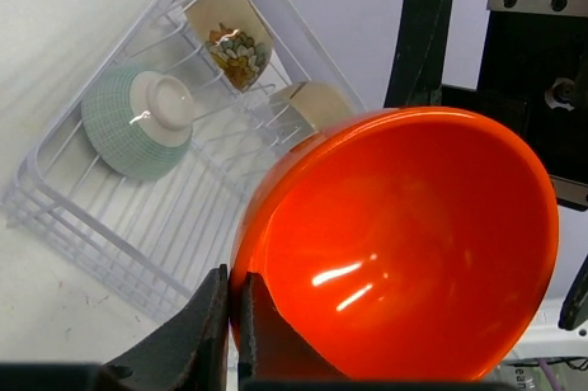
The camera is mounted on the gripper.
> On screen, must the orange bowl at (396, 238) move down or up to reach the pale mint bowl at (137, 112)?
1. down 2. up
2.
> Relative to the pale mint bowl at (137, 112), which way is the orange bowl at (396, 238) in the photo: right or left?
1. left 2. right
2.
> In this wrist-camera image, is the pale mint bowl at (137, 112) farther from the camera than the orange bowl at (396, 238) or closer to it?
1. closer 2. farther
2.
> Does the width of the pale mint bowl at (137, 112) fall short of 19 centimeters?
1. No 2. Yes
2.
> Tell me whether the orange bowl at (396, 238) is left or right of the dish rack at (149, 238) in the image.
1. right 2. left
1.
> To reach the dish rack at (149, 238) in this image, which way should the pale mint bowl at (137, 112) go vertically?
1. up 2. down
2.
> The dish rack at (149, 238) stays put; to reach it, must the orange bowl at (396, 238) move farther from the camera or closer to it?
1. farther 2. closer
1.
